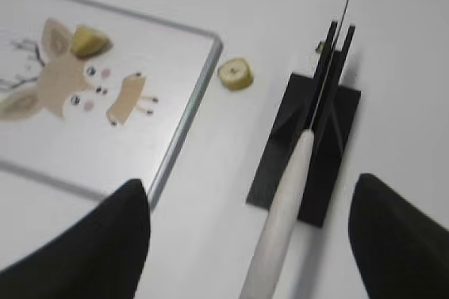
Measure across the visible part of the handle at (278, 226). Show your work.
Real size ≈ 1.6 cm
Opposite edges: (265, 222), (291, 230)
Size in the image = √((291 − 265)² + (230 − 222)²) = 27 px
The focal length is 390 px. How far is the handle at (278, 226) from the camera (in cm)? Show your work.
Depth = focal length × real size / size in the image = 390 × 1.6 / 27 = 23.1 cm
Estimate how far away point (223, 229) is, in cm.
37.9
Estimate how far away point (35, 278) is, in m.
0.07
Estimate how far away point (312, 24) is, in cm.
45.6
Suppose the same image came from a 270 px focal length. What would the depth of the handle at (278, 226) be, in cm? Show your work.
Depth = focal length × real size / size in the image = 270 × 1.6 / 27 = 16.0 cm
